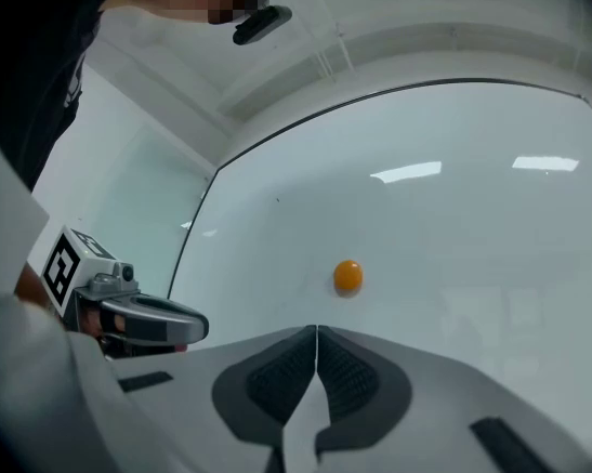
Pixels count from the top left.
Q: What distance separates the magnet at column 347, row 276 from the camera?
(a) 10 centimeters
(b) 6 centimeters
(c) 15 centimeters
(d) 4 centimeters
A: (c)
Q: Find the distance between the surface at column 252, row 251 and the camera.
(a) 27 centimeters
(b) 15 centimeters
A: (a)
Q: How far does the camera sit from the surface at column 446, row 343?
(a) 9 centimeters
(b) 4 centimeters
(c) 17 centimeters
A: (a)
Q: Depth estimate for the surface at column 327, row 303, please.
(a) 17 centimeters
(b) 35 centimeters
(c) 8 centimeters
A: (a)
